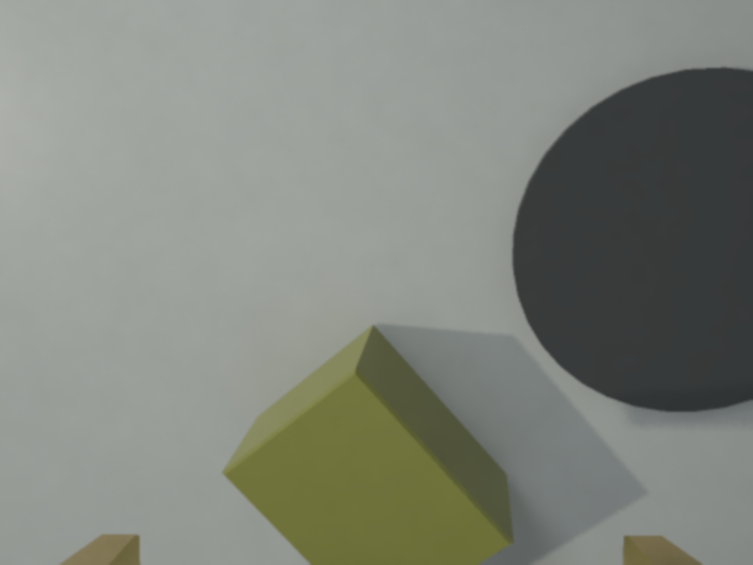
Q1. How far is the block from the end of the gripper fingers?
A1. About 5.0 cm.

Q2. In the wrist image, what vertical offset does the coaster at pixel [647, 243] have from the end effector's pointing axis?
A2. 5.9 cm up in the tool frame.

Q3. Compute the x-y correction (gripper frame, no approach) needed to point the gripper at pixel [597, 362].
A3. Go 6.2 cm right and 2.5 cm up.

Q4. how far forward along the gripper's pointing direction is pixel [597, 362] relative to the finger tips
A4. Approximately 6.8 cm.

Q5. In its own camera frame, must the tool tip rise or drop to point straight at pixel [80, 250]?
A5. Up in the wrist-cam view.

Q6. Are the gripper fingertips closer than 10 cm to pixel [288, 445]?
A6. yes

